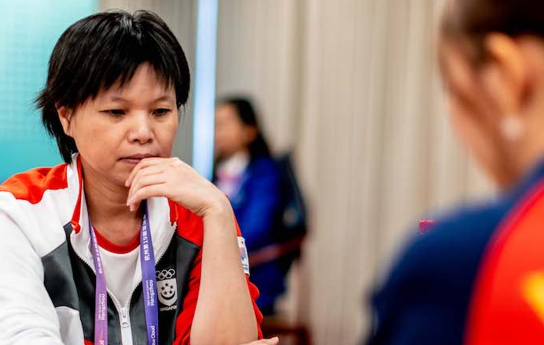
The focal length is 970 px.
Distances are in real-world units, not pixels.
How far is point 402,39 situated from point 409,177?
82 cm

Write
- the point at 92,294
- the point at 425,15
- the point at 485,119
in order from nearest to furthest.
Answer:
the point at 485,119, the point at 92,294, the point at 425,15

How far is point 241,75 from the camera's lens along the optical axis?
22.9ft

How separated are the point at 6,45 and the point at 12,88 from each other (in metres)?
0.25

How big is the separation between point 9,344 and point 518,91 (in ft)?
3.11

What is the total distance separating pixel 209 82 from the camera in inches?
291

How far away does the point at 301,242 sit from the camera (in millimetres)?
4784

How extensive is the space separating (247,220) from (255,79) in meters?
1.89

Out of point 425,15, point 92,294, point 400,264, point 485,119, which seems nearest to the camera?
point 400,264

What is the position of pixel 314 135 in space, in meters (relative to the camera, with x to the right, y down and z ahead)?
(0.27, -0.24, 6.27)

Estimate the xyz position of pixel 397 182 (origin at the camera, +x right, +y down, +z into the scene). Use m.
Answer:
(0.73, 0.06, 5.58)

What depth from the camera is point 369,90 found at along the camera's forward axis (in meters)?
5.82

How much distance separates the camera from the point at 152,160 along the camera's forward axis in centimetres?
169

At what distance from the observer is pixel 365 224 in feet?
19.0

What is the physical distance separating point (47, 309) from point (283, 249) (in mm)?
3130

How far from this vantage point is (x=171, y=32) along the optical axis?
178 centimetres

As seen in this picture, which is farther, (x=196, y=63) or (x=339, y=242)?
(x=196, y=63)

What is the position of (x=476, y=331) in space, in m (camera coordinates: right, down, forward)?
(0.13, 0.10, 0.60)

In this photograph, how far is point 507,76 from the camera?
71 centimetres

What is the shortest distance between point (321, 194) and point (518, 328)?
5591 mm

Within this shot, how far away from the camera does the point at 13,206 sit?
5.34ft

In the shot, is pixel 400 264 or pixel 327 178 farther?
pixel 327 178

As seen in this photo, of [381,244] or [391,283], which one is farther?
[381,244]
